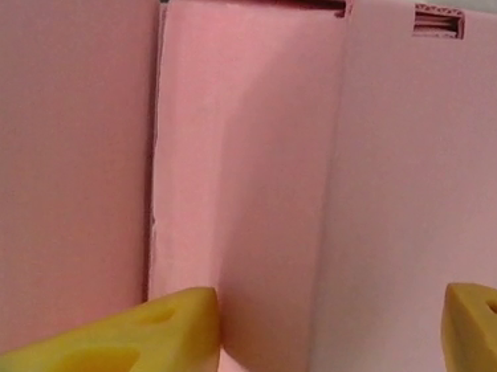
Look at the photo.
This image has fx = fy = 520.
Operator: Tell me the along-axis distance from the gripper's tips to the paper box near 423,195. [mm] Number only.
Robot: 17
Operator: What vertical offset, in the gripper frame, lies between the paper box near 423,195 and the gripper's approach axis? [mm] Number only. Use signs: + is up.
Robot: 14
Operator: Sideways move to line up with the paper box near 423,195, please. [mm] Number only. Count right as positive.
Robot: 18
